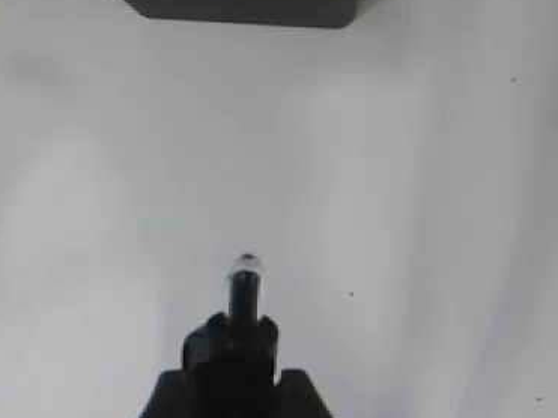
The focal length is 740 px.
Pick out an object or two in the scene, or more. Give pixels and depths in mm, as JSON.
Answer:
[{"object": "pen", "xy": [244, 299], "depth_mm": 114}]

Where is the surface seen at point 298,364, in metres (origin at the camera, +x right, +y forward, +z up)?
(0.007, 0.255, -0.054)

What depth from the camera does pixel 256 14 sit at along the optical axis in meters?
0.232

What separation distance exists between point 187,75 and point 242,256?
0.065 meters

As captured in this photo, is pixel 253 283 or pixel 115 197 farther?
pixel 115 197

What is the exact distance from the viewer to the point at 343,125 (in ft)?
0.818

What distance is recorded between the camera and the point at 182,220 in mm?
255

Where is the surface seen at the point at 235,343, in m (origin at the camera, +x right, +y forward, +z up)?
(-0.007, 0.113, -0.021)

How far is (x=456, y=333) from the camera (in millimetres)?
250

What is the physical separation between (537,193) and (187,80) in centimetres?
12.1

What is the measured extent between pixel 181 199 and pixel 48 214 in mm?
48

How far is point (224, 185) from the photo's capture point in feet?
0.832

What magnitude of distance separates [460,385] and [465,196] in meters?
0.064

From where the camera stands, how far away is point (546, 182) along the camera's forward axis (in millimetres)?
245

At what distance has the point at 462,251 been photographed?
9.78 inches

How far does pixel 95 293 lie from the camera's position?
259mm

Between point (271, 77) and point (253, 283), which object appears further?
point (271, 77)
